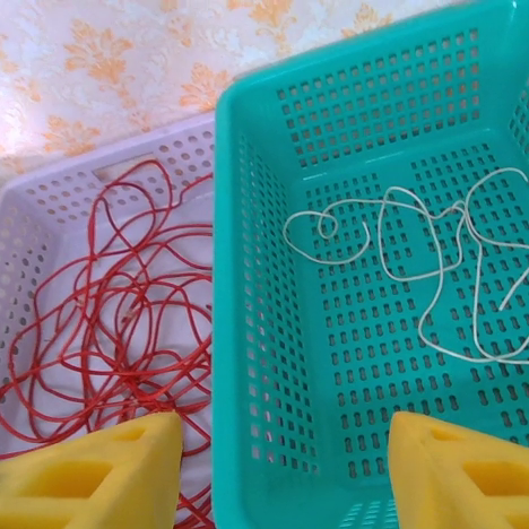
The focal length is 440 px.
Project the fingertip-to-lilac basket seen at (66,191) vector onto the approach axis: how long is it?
364 millimetres

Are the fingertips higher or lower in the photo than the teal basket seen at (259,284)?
lower

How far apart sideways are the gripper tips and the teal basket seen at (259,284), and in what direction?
17 millimetres to the left

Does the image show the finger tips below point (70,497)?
no

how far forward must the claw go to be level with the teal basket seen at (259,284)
186 millimetres

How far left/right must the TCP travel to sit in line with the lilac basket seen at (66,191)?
222 millimetres to the left

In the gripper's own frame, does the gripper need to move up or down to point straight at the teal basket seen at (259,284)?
down

